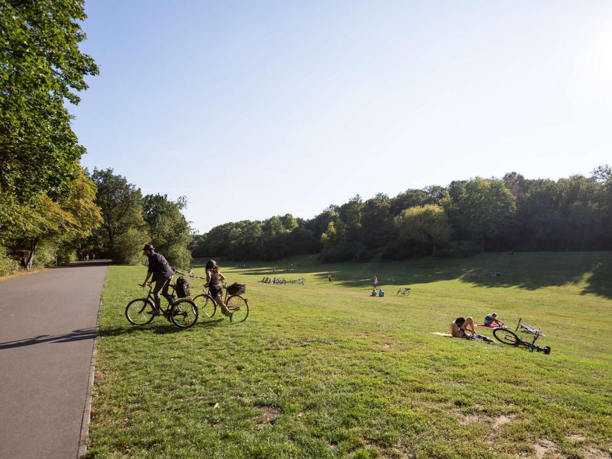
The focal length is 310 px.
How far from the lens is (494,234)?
207 feet

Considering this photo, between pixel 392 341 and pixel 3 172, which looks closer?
pixel 392 341

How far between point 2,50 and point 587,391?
53.9 ft

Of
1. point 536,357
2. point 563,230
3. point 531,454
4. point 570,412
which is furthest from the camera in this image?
point 563,230

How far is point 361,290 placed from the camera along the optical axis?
114 ft

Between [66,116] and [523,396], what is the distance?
18.6 meters

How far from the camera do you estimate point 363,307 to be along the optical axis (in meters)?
18.4

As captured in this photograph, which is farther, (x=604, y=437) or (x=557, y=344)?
(x=557, y=344)

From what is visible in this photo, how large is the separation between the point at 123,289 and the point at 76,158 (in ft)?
22.3

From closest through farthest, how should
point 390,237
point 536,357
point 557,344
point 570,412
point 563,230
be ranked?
point 570,412 → point 536,357 → point 557,344 → point 563,230 → point 390,237

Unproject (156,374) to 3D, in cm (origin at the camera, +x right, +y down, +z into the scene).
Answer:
(-279, 271, 603)

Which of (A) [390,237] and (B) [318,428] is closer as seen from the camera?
(B) [318,428]

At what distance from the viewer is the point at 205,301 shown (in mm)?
10366

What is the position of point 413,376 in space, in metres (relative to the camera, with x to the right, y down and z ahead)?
(2.05, 2.79, 5.86)

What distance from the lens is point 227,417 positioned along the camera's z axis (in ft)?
14.9

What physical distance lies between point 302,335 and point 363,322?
3117 millimetres

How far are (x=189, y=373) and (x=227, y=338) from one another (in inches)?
87.6

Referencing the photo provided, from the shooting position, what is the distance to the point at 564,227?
185ft

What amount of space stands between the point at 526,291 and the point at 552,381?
3119 cm

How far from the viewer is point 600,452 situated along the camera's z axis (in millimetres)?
3734

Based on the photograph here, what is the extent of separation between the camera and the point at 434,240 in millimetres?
61841

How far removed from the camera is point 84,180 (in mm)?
37381

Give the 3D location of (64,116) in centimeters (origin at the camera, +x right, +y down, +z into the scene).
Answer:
(-1048, -491, 1423)
